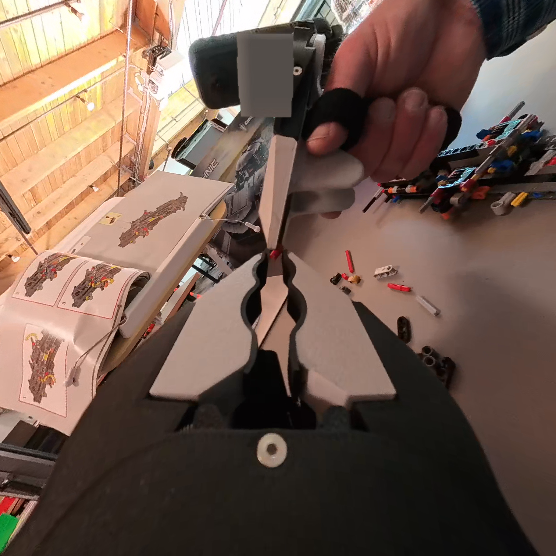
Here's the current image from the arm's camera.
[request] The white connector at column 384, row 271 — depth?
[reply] roughly 24.7 centimeters
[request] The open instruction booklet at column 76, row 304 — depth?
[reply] roughly 30.7 centimeters
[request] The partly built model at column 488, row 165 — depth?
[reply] roughly 19.3 centimeters
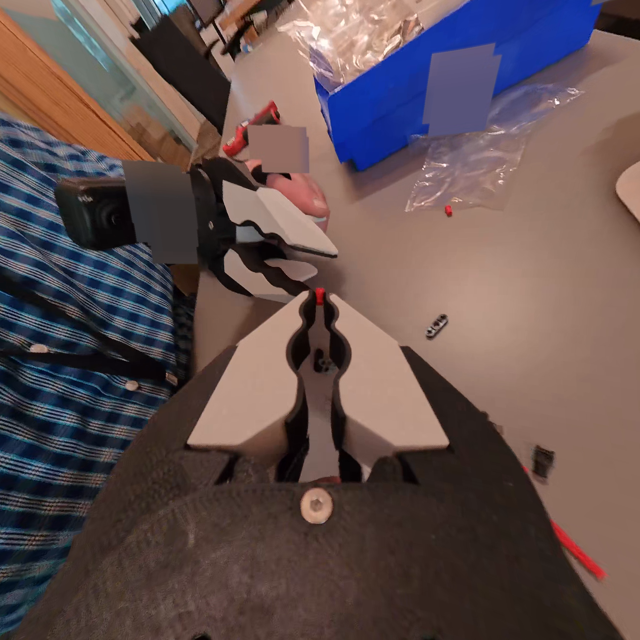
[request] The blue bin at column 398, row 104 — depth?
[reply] roughly 30.7 centimeters
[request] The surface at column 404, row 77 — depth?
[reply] roughly 28.5 centimeters
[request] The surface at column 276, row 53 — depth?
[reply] roughly 94.2 centimeters
